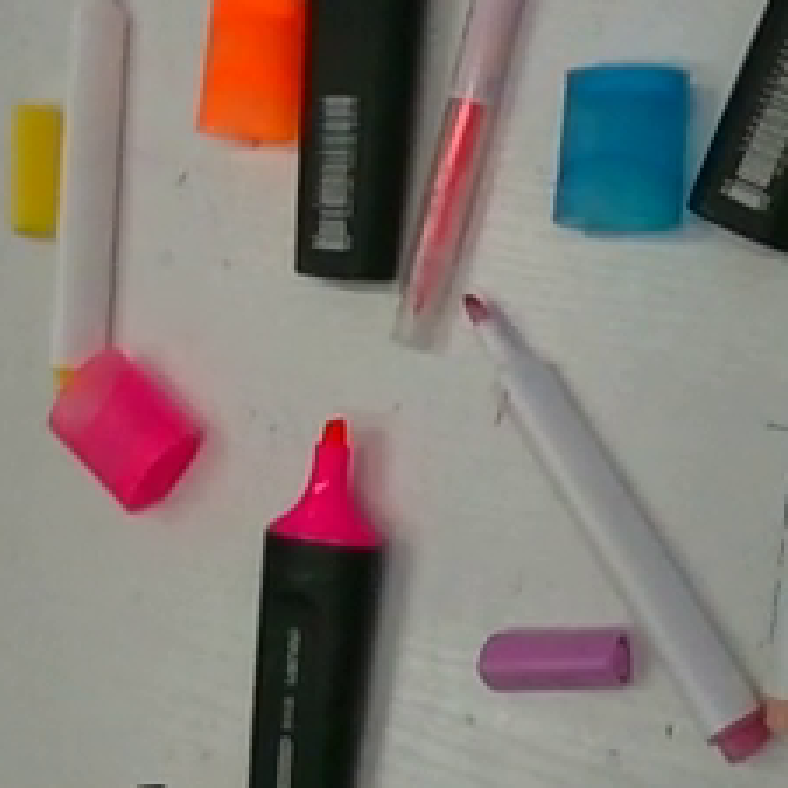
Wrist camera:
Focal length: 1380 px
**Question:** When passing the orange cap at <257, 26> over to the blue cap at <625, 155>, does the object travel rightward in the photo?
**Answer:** Yes.

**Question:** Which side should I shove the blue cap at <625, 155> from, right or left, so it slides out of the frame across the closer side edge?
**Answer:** Left.

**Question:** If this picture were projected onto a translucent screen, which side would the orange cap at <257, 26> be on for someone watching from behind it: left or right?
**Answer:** Right.

